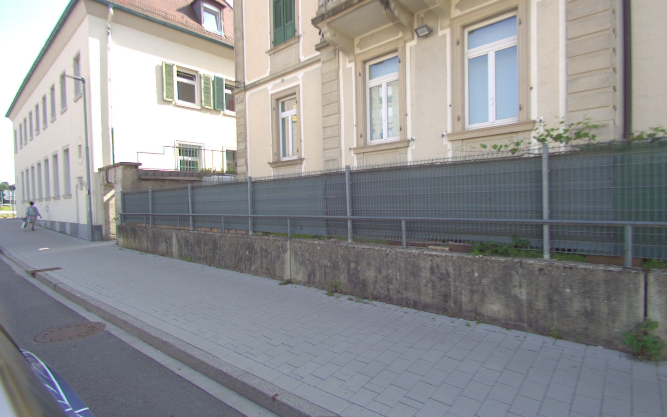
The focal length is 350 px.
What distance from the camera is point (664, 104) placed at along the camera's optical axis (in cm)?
521

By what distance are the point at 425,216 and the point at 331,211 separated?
163 cm

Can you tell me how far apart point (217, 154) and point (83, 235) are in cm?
678

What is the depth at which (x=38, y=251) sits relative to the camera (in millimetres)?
11955

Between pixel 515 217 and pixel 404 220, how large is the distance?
1.33 meters

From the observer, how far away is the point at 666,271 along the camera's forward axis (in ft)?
9.06

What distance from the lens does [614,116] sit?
5191 millimetres

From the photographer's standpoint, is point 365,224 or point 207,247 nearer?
point 365,224

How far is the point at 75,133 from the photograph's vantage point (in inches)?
603

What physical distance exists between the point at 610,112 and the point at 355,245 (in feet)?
14.3

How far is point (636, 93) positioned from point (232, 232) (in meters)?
7.26

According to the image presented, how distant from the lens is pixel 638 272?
2865 millimetres

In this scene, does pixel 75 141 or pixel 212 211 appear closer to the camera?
pixel 212 211

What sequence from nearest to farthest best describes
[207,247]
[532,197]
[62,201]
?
[532,197] < [207,247] < [62,201]

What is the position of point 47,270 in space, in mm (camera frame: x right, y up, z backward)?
(-6714, -1462, -8288)

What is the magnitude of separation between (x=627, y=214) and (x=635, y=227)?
0.39 feet

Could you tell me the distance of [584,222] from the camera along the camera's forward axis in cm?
327

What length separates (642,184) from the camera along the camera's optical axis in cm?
299

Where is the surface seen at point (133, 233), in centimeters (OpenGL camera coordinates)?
(-607, -79, -1080)

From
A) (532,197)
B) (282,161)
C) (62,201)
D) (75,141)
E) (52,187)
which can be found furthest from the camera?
(52,187)

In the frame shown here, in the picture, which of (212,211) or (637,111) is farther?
(212,211)

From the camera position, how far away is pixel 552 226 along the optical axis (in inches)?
134

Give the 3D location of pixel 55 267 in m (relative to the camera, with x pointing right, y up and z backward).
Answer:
(-6.79, -1.46, -8.64)
